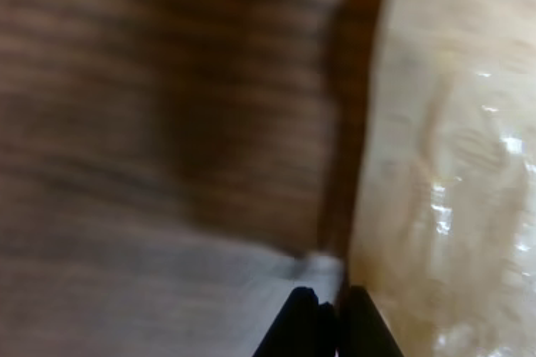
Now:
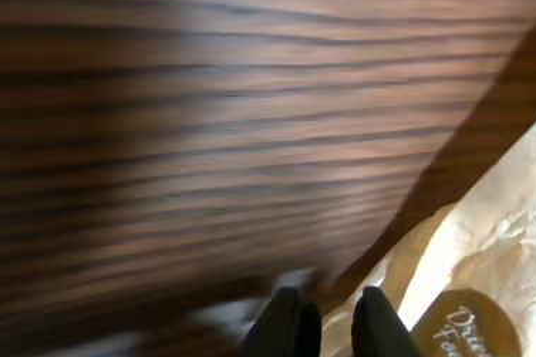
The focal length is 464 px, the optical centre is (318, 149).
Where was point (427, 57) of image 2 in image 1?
out of view
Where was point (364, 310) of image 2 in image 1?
on the gripper
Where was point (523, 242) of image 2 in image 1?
out of view
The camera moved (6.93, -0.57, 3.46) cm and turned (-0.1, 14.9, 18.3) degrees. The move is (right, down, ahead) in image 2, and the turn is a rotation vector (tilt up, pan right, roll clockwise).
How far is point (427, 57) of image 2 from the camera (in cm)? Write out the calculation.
Match in image 1: out of view, so can't triangulate
Depth by eye ≈ 10.7 cm
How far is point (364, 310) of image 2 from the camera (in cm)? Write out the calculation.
Match in image 1: it moves with the camera, so can't triangulate
Depth by eye ≈ 8.1 cm
